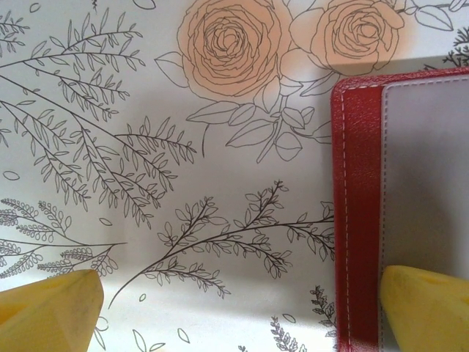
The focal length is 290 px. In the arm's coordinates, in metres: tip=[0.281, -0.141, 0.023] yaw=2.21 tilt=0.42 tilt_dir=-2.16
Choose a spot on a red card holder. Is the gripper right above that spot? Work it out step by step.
Red card holder: pixel (355, 99)
Where the gripper would land: (247, 267)
Gap right in the image ≈ 0.035 m
Gap up in the image ≈ 0.057 m
Image right, in the arm's axes = (cos(yaw), sin(yaw)) = (cos(2.21), sin(2.21)) = (-0.597, 0.803)
Image up, in the arm's axes = (-sin(yaw), cos(yaw)) = (-0.803, -0.597)
Move = gap right × image right + gap up × image up = 0.035 × (-0.597, 0.803) + 0.057 × (-0.803, -0.597) = (-0.067, -0.006) m
Goal = tip + move = (0.281, -0.141) + (-0.067, -0.006) = (0.214, -0.147) m
Length of the move = √((-0.067)² + (-0.006)²) = 0.067 m
Lined up (within 0.02 m)? 0.067 ≥ 0.02, so no
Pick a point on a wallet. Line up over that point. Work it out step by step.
Wallet: pixel (401, 125)
Where the gripper would land: (247, 267)
Gap right in the image ≈ 0.049 m
Gap up in the image ≈ 0.049 m
Image right, in the arm's axes = (cos(yaw), sin(yaw)) = (cos(2.21), sin(2.21)) = (-0.597, 0.803)
Image up, in the arm's axes = (-sin(yaw), cos(yaw)) = (-0.803, -0.597)
Move = gap right × image right + gap up × image up = 0.049 × (-0.597, 0.803) + 0.049 × (-0.803, -0.597) = (-0.069, 0.010) m
Goal = tip + move = (0.281, -0.141) + (-0.069, 0.010) = (0.212, -0.131) m
Length of the move = √((-0.069)² + 0.010²) = 0.070 m
Already lined up (within 0.02 m)? 0.070 ≥ 0.02, so no
